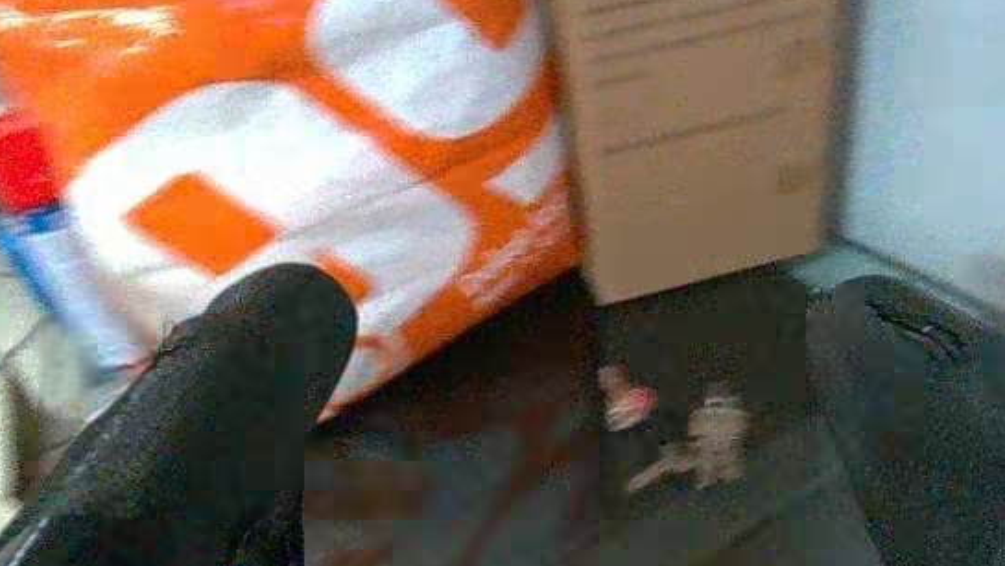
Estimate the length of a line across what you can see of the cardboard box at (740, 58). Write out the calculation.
Physical span: about 17.5 cm
Edge pixels: (559, 58), (839, 58)
Span in the image = 839 - 559 = 280 px
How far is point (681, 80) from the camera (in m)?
0.45
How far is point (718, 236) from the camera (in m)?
0.51
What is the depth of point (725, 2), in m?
0.43
